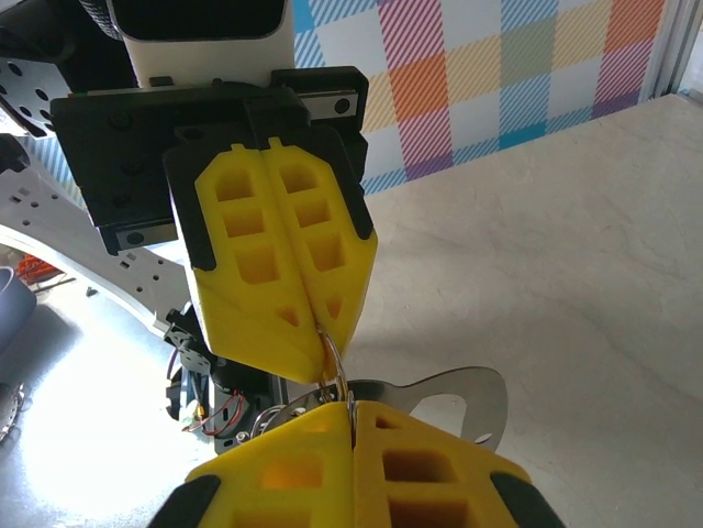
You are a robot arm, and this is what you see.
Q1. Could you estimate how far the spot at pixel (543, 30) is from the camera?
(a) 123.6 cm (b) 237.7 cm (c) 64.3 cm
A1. c

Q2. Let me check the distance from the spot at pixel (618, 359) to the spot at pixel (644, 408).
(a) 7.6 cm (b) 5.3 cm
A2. b

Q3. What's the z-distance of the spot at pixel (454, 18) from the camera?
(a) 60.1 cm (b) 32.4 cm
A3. a

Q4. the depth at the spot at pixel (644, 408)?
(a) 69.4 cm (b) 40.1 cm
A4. b

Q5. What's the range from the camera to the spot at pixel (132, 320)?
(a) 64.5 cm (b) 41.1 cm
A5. a

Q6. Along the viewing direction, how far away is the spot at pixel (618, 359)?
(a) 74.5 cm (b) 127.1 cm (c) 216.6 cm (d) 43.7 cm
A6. d

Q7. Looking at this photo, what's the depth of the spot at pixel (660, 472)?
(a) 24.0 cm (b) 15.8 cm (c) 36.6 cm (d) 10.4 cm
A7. c

